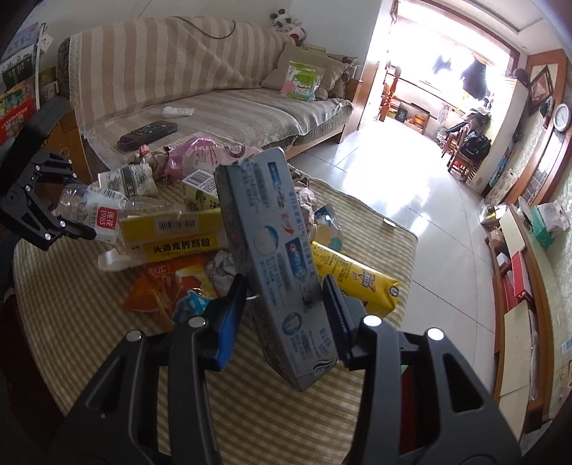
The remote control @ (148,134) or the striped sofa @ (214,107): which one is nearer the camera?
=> remote control
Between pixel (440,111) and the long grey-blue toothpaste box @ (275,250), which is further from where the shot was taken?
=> pixel (440,111)
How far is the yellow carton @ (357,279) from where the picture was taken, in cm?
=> 19.4
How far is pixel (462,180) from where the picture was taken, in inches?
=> 81.1
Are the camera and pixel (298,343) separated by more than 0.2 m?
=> Nope
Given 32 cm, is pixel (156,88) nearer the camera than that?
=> Nope
